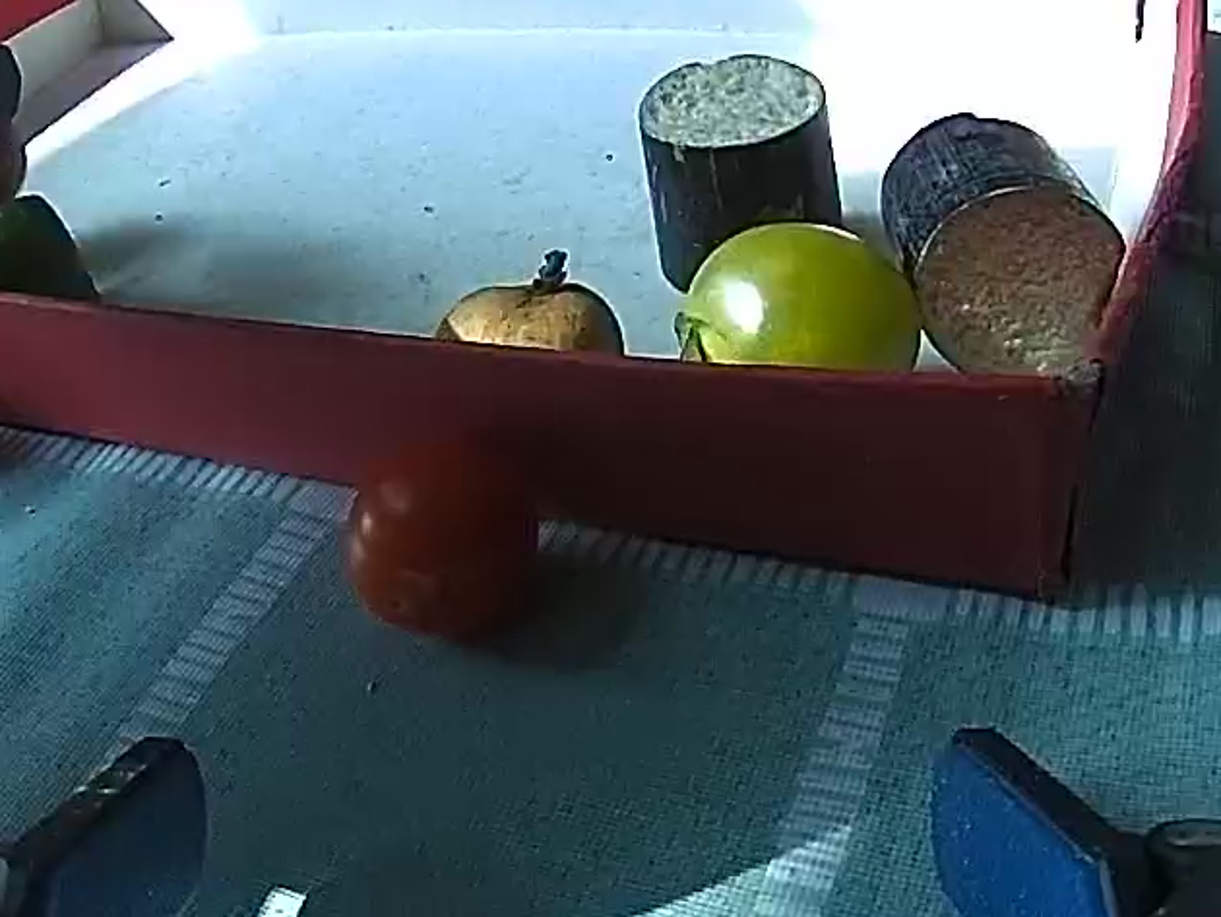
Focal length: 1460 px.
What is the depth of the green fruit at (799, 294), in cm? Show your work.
True span ≈ 3.2 cm
Edge pixels: (690, 288), (913, 301)
Span in the image = sqrt((913 - 690)^2 + (301 - 288)^2) = 223 px
Depth = focal length * true span / span in the image = 1460 * 3.2 / 223 = 21.0 cm
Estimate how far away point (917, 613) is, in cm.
18.9
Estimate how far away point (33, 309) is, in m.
0.228
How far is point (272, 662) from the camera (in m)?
0.199
